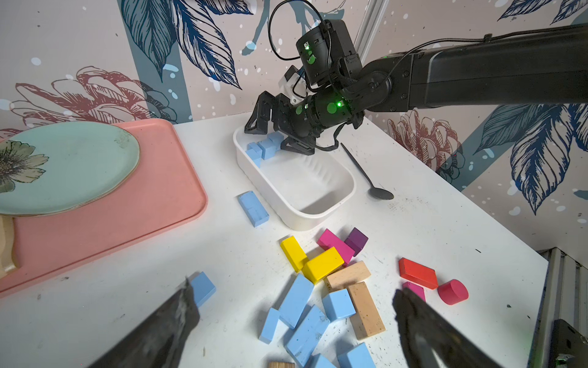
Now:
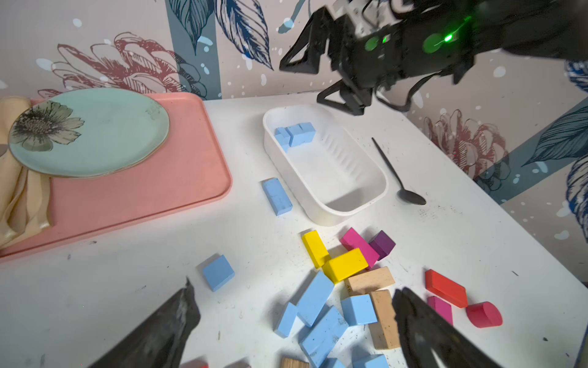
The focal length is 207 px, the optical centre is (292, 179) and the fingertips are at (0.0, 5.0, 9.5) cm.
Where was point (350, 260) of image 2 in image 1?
[327, 259]
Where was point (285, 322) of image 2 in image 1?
[268, 327]
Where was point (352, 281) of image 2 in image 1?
[330, 279]
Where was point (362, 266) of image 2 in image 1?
[338, 263]
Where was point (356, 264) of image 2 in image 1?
[332, 262]
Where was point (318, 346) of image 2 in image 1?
[302, 346]
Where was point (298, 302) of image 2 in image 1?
[280, 306]
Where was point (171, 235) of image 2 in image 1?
[149, 260]
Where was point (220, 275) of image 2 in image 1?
[201, 292]
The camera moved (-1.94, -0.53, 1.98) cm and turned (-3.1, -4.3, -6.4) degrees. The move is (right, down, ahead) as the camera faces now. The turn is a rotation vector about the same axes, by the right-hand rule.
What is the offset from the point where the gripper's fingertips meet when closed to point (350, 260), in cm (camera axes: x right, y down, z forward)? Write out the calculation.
In image 1: (327, 259)
Lens distortion: small
Corrected for the turn = (327, 259) rotated by (3.1, 4.3, 6.4) degrees = (334, 252)
Shift in x = 334 - 350 = -16 px
Pixels from centre = 334 - 292 = 42 px
Depth = (focal length * move right - pixels from centre * move ahead) / shift = (207 * (-1.94) - 42 * 1.98) / (-16) = (-401.58 - 83.16) / (-16) = -484.74 / (-16) = 30.3 cm
Right of the camera ≈ 8.5 cm
Down from the camera ≈ 11.1 cm
From the fingertips = (right, down, depth) - fingertips = (8.5, 11.1, 30.3) - (0.0, 5.0, 9.5) = (8.5, 6.1, 20.8) cm
If I closed now, would that point be between the fingertips? no
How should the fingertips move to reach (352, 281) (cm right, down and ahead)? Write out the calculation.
In image 1: (330, 279)
Lens distortion: small, but non-square pixels can throw off triangulation
Depth by eye ≈ 29.7 cm
Right of the camera ≈ 8.6 cm
Down from the camera ≈ 13.8 cm
From the fingertips = (right, down, depth) - fingertips = (8.6, 13.8, 29.7) - (0.0, 5.0, 9.5) = (8.6, 8.8, 20.2) cm
If I closed now, would that point be between the fingertips? no
